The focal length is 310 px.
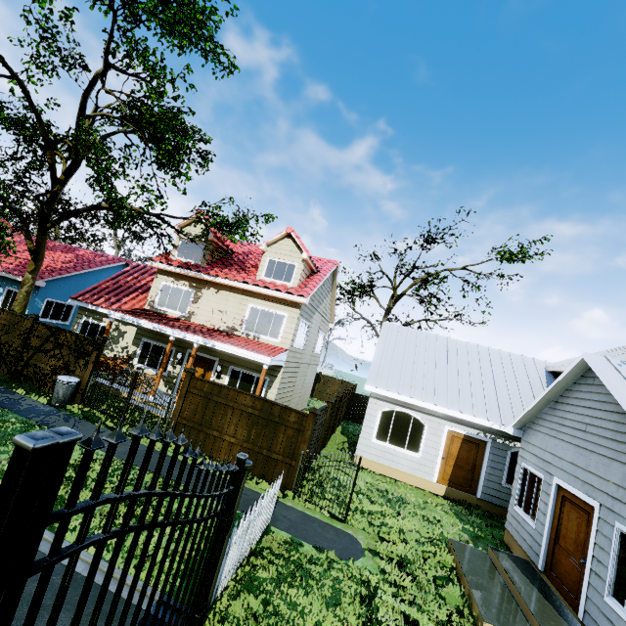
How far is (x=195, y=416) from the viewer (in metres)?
10.3

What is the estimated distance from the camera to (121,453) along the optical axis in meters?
8.87

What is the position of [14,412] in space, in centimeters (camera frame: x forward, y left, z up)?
(952, 909, -302)

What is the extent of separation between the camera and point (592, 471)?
6816 millimetres

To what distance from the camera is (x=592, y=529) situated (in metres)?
6.41

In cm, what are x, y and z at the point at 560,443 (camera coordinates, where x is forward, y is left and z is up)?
(816, -646, -340)

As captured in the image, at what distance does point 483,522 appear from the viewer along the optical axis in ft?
35.0

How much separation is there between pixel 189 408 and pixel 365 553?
6608 mm

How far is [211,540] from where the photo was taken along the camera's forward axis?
4.22 metres

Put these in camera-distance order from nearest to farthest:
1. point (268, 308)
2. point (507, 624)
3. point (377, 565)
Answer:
point (507, 624) < point (377, 565) < point (268, 308)

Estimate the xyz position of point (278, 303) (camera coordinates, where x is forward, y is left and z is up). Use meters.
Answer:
(14.60, 1.62, 0.43)

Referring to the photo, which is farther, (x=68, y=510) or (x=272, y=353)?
(x=272, y=353)

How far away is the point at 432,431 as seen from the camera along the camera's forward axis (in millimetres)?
12695

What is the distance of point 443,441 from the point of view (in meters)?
12.5

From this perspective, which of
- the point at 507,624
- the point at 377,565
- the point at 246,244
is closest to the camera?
the point at 507,624

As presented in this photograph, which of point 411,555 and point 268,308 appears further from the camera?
point 268,308

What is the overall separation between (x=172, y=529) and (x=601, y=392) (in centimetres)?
899

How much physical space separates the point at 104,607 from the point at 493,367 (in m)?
15.1

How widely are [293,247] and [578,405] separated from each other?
11696mm

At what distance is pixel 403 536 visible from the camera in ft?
28.2

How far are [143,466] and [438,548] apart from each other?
9269 mm

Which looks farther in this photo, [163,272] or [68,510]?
[163,272]

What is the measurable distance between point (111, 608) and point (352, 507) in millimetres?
8015
